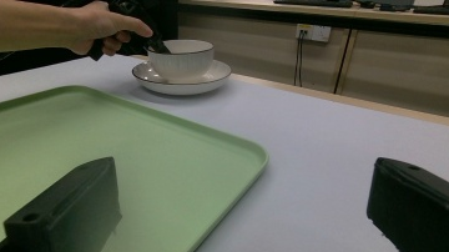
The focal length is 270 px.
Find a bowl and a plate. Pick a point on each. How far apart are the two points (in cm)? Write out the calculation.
Bowl: at (185, 64), depth ≈ 43.4 cm
Plate: at (205, 84), depth ≈ 43.0 cm
Offset across the image ≈ 4.6 cm
Depth offset = 43.4 - 43.0 = 0.4 cm
Total distance = √(offset across the image² + depth offset²) = √(4.6² + 0.4²) = 4.6 cm
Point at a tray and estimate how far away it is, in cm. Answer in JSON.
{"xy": [188, 166], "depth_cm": 28.3}
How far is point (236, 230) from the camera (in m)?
0.217
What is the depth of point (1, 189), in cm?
24.7
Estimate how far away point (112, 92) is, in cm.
46.2
